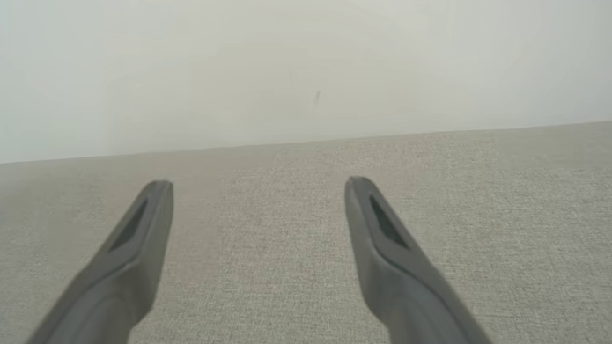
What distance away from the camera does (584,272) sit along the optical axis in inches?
9.70

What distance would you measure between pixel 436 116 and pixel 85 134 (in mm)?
546

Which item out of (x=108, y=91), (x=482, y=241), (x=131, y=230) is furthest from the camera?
(x=108, y=91)

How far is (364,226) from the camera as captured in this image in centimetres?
9.6

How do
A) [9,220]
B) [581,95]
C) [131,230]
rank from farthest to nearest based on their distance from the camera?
[581,95], [9,220], [131,230]

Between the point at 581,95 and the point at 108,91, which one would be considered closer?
the point at 581,95

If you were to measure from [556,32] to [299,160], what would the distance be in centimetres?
35.6

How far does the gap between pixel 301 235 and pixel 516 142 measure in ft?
0.731

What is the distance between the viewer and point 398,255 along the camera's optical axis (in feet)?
0.285

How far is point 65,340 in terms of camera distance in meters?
0.064

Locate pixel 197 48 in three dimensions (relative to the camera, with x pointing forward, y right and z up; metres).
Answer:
(0.602, -0.152, 0.174)

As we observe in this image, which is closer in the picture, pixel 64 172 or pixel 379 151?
pixel 379 151

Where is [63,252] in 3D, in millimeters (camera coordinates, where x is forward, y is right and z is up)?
(322, -188, -62)

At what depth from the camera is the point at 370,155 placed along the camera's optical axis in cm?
41.0

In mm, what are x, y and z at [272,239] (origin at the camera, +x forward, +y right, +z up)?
(304, -24, -48)

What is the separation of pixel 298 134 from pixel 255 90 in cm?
8.8

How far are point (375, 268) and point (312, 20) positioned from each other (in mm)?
523

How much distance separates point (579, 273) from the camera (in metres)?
0.246

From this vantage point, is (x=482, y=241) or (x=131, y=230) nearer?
(x=131, y=230)

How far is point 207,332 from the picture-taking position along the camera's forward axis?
24.0 centimetres

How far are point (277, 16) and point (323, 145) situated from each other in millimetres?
221

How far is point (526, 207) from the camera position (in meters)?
0.304

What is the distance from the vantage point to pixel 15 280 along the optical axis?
0.301 metres
